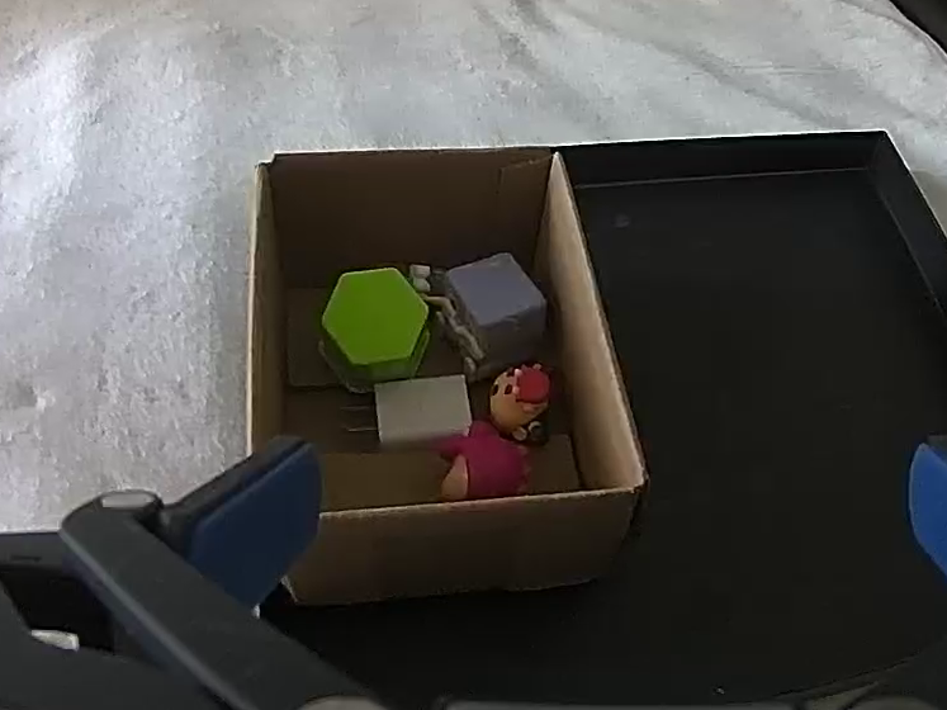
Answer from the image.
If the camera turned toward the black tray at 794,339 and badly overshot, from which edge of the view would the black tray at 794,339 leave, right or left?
left
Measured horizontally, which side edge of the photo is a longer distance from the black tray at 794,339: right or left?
left
